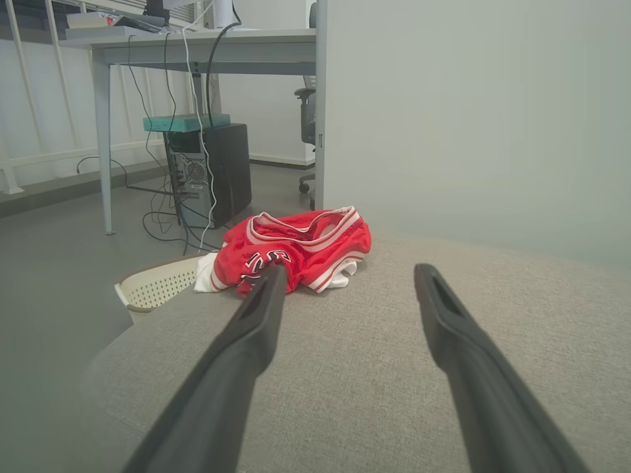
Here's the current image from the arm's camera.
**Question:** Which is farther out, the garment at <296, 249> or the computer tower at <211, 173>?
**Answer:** the computer tower

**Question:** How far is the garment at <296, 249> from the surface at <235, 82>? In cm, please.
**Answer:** 271.1 cm

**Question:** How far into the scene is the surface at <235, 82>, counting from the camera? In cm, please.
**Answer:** 274.5 cm

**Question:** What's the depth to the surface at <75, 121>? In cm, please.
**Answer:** 219.2 cm

